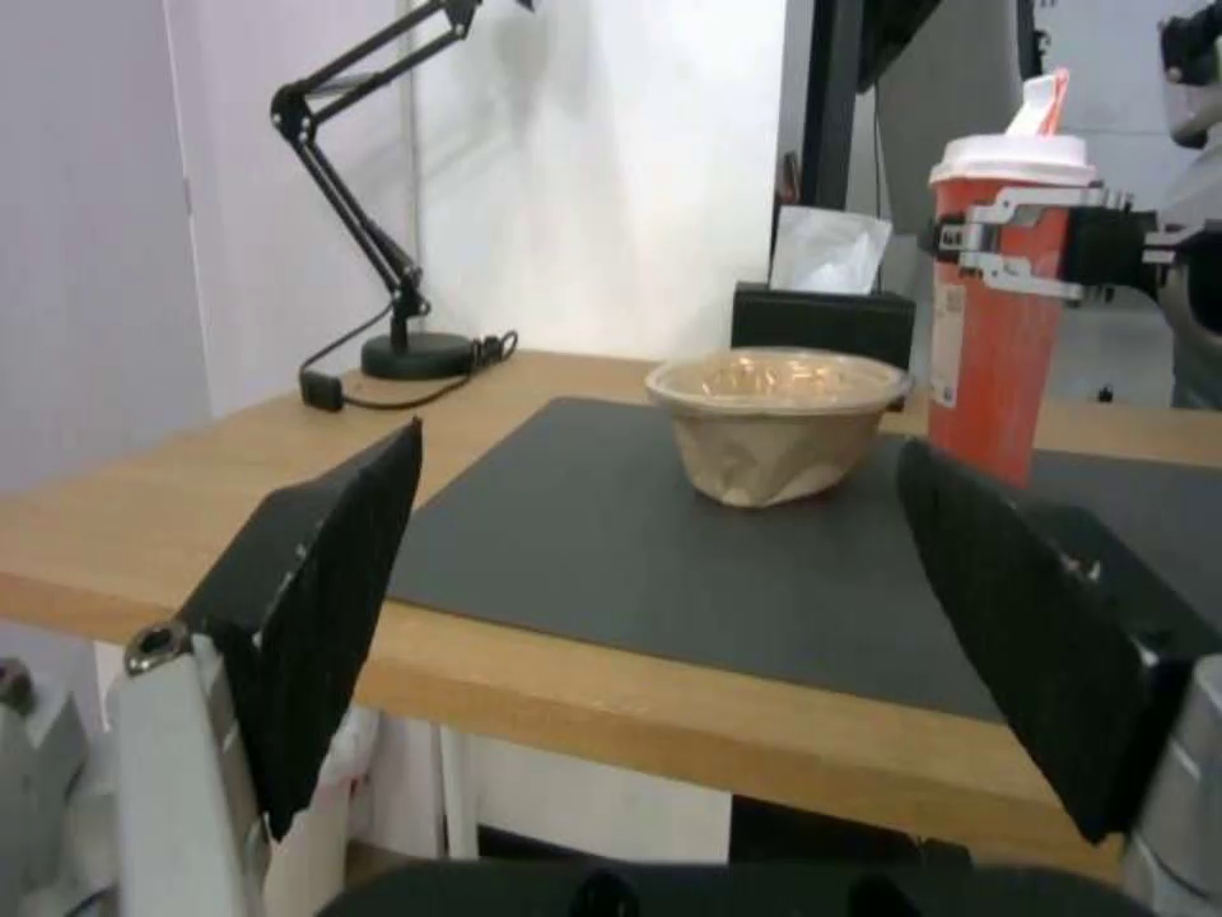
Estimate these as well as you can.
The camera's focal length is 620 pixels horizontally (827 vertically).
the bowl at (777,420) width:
0.16 meters
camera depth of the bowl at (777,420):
0.40 meters
